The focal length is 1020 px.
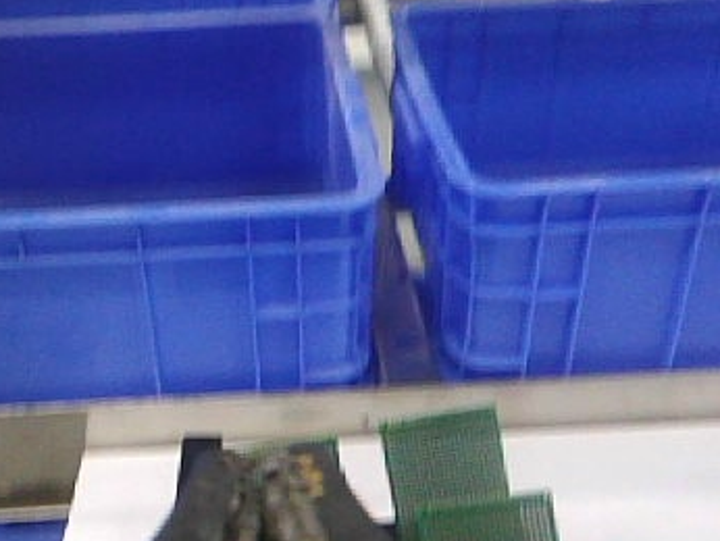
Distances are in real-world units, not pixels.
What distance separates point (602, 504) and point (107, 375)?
1.026ft

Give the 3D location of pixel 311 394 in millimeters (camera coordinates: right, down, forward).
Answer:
(-32, 80, 660)

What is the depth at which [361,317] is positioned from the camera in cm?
65.4

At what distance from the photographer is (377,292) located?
759mm

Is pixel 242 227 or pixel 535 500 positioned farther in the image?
pixel 242 227

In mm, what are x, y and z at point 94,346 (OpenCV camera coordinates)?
(-167, 48, 630)

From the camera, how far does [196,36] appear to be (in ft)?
2.736

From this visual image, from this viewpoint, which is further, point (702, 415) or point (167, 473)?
point (702, 415)

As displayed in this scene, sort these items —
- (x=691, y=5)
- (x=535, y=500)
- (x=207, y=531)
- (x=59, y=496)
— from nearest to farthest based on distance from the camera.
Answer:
(x=207, y=531) → (x=535, y=500) → (x=59, y=496) → (x=691, y=5)

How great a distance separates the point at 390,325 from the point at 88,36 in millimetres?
351

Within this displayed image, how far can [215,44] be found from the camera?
0.840m

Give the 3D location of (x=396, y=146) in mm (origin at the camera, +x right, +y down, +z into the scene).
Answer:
(30, -105, 877)

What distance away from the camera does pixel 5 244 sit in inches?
22.61

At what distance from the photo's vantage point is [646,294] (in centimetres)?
65.3

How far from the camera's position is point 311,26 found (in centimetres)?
83.7

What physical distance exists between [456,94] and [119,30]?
288mm

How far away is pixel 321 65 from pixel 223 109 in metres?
0.095

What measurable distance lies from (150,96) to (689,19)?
449mm

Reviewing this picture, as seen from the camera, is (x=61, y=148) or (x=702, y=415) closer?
(x=702, y=415)

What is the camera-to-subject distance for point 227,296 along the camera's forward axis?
24.26 inches

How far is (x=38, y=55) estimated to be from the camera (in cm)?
82.8

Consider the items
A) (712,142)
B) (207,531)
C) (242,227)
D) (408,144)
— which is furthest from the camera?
(712,142)

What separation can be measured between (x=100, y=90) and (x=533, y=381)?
43.8 cm
